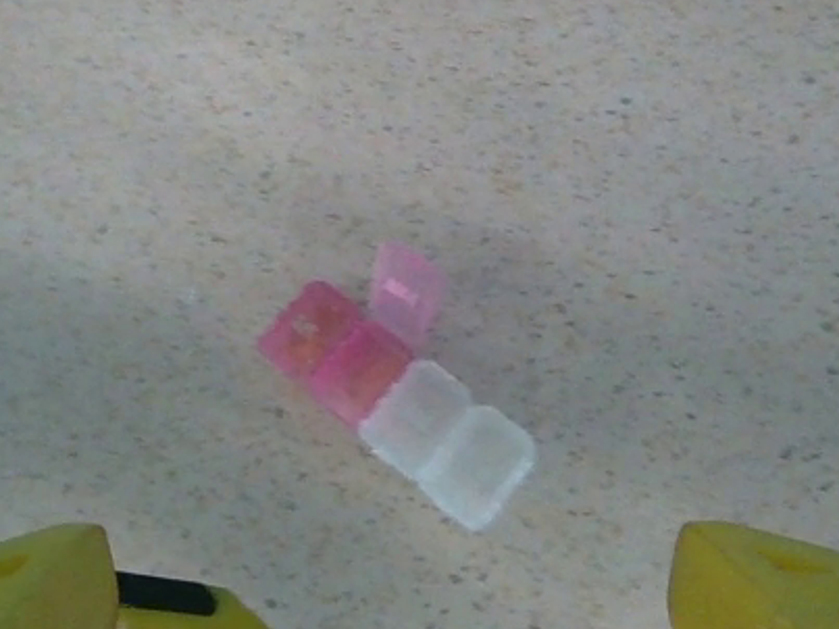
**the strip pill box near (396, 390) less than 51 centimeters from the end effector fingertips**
Yes

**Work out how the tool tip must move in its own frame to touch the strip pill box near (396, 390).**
0.5 centimeters right, 10.8 centimeters down, 18.8 centimeters forward

